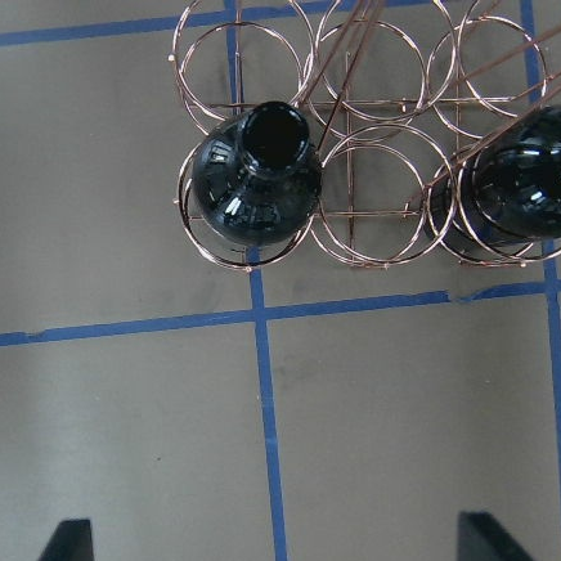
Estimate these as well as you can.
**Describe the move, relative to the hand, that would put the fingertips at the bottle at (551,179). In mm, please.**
The fingertips will meet the bottle at (551,179) after a gripper-frame move of 153 mm to the right, 111 mm up and 153 mm forward.

